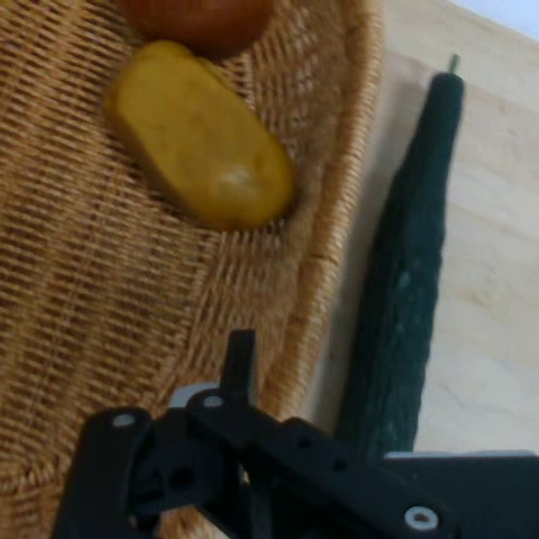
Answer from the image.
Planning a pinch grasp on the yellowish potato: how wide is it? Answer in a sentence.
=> A gripper closing on the yellowish potato needs an opening of about 53 mm.
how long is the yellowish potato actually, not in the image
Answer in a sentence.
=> In real life, the yellowish potato is about 93 mm long.
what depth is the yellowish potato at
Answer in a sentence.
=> The range from the camera to the yellowish potato is 289 mm.
